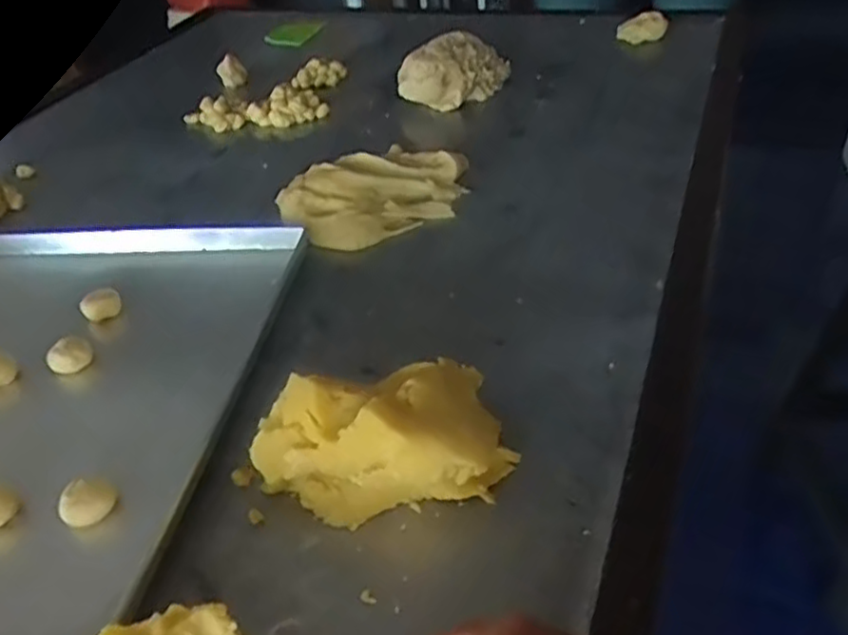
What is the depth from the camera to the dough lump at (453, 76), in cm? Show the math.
Edges: (398, 94), (509, 61)
Physical size across the line of sight ≈ 19.1 cm
Apparent size = √((509 - 398)² + (94 - 61)²) = 116 px
Focal length ≈ 700 px
Depth = focal length × physical size / apparent size = 700 × 19.1 / 116 = 115.3 cm
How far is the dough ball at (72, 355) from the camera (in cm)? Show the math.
Edges: (45, 355), (94, 355)
Physical size across the line of sight ≈ 4.8 cm
Apparent size = 94 - 45 = 49 px
Depth = focal length × physical size / apparent size = 700 × 4.8 / 49 = 68.6 cm
